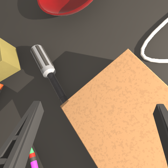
the screwdriver at (47, 69) left/right of gripper: Left
hand lateral shift for the box at (129, 120): 2.8 cm right
